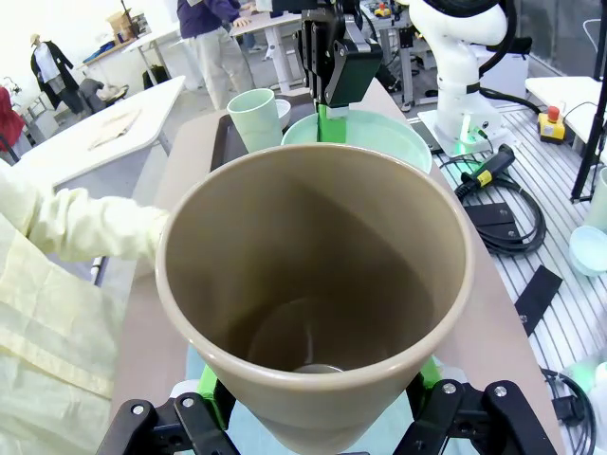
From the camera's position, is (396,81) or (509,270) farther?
(396,81)

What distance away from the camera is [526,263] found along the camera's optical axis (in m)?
0.583

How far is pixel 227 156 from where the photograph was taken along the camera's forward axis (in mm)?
768

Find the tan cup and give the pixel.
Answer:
[313,275]

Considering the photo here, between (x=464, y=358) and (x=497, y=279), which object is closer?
(x=464, y=358)

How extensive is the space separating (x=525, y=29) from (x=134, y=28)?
14.514ft

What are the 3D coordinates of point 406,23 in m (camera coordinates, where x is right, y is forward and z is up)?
(0.694, 1.934, 1.403)

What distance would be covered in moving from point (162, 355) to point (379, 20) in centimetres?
222.1

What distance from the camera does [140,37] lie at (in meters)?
3.150

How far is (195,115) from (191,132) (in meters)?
2.542

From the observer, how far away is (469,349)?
1.244 ft

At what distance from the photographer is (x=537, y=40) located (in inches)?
104.26

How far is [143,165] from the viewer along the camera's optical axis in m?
2.568

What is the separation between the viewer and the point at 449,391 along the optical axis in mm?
92

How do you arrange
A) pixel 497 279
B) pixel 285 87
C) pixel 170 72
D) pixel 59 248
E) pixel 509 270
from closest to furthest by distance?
1. pixel 497 279
2. pixel 59 248
3. pixel 509 270
4. pixel 285 87
5. pixel 170 72

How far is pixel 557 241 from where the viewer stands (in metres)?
0.593

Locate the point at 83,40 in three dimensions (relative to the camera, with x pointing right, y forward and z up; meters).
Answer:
(-2.883, 3.381, 2.547)

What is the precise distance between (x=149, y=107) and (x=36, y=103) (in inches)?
182.74
